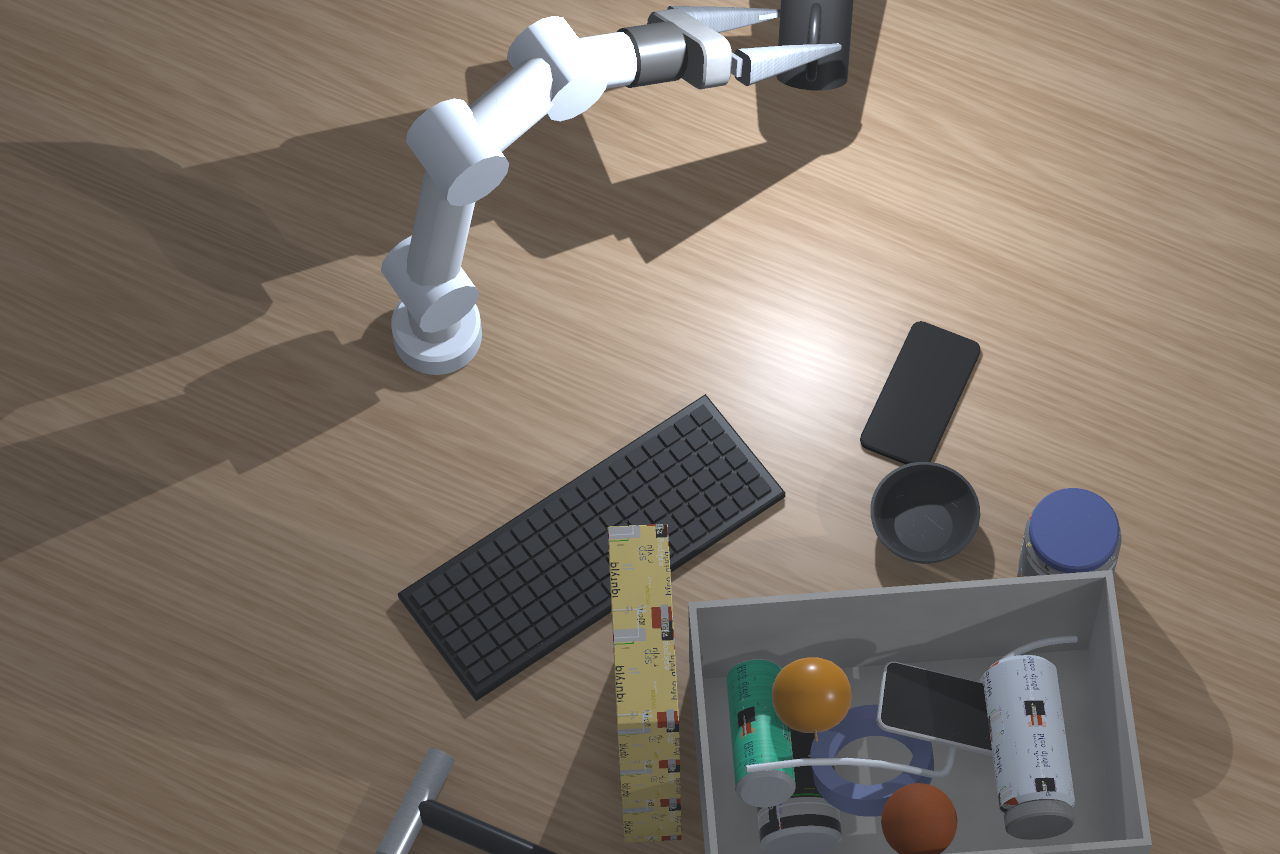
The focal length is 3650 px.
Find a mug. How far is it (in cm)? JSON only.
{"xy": [817, 30], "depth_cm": 345.5}
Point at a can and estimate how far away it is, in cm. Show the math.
Pixel: (758, 734)
Endpoints: (754, 658), (767, 806)
Apparent span = sqrt((767 - 754)^2 + (806 - 658)^2) = 149 px
True span ≈ 14.0 cm
Distance = focal length * true span / apparent span = 3650 * 14.0 / 149 = 343.0 cm
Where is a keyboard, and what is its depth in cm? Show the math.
Pixel: (566, 548)
Endpoints: (436, 647), (745, 443)
Apparent span = sqrt((745 - 436)^2 + (647 - 443)^2) = 370 px
True span ≈ 35.7 cm
Distance = focal length * true span / apparent span = 3650 * 35.7 / 370 = 352.2 cm
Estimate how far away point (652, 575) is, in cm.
313.2
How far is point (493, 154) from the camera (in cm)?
326.8
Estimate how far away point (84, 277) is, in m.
3.608
